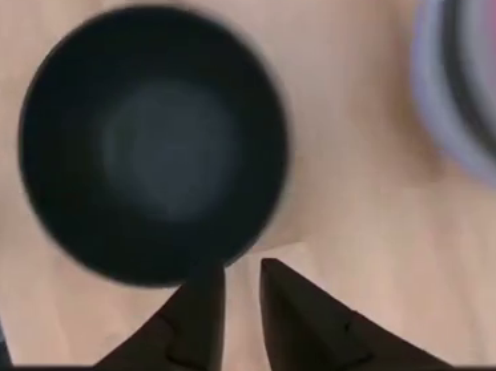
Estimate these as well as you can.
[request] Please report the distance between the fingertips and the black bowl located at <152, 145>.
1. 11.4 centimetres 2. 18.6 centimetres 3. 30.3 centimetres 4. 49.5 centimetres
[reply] 2.
